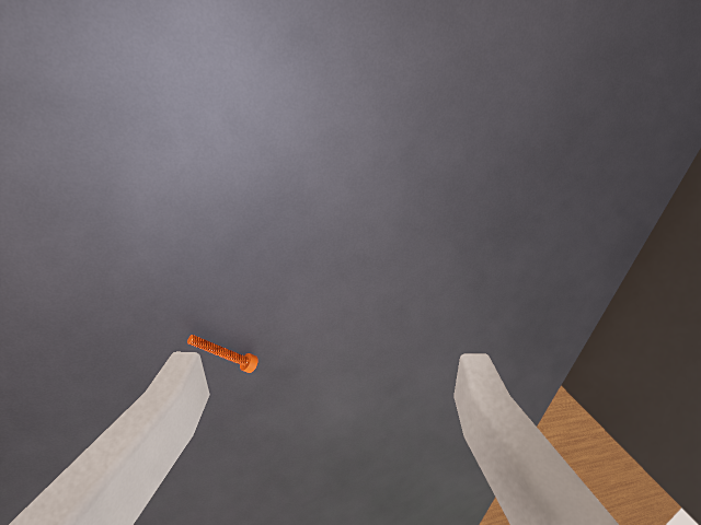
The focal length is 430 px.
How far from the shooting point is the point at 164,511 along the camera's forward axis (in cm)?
21.8

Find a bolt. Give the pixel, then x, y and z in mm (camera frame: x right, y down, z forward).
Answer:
(226,353), at (-50, 37, 173)

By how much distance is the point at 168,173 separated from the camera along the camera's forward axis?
13.6 centimetres

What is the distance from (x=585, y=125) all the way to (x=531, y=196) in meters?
0.04

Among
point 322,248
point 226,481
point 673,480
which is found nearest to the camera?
point 322,248

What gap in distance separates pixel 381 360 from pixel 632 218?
15.0 centimetres

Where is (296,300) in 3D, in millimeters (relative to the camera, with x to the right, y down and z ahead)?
(-23, 16, 178)

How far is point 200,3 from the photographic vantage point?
0.12m

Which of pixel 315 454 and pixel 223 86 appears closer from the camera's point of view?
pixel 223 86

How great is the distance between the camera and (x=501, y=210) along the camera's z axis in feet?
0.62

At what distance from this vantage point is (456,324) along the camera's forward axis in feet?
0.72

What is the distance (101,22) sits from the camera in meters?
0.11

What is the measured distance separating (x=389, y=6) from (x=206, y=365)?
151 millimetres

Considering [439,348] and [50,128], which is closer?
[50,128]

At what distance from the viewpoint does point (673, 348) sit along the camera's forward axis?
19.20 inches

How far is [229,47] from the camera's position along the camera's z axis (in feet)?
0.41

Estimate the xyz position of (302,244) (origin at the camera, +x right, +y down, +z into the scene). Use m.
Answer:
(-0.018, -0.007, 0.165)

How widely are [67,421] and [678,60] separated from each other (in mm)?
293
